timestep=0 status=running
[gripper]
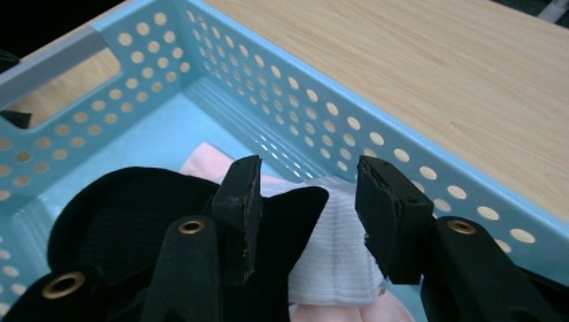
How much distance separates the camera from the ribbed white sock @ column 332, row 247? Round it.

about 17 centimeters

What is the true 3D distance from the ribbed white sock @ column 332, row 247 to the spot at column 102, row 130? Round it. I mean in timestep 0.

about 20 centimeters

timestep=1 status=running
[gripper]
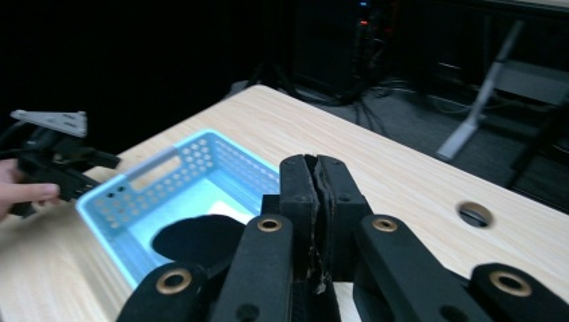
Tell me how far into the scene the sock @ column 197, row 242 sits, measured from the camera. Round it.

about 37 centimeters

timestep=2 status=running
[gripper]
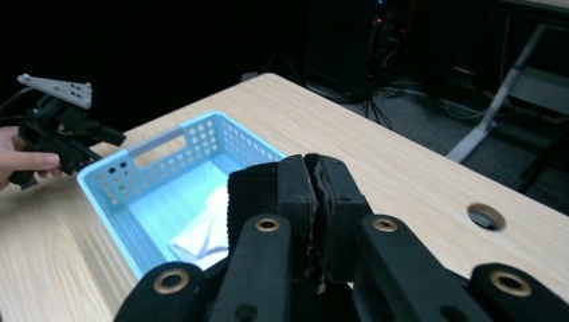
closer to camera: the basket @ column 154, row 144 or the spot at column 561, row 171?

the basket @ column 154, row 144

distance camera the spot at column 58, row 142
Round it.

about 36 centimeters

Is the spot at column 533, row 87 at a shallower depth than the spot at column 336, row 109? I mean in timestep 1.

yes

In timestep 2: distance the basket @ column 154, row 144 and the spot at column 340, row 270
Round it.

about 38 centimeters

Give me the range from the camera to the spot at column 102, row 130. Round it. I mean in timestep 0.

about 23 centimeters

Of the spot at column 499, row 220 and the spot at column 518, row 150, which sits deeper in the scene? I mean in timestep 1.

the spot at column 518, row 150

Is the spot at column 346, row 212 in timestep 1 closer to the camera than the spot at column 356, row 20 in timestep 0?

yes

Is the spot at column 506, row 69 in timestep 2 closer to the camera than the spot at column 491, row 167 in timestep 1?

no

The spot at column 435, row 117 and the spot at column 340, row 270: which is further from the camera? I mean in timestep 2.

the spot at column 435, row 117

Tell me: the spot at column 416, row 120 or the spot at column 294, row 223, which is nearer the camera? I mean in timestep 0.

the spot at column 294, row 223

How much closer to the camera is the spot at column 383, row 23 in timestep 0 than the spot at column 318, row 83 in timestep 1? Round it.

152 centimeters

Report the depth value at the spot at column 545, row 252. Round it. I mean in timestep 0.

about 12 centimeters

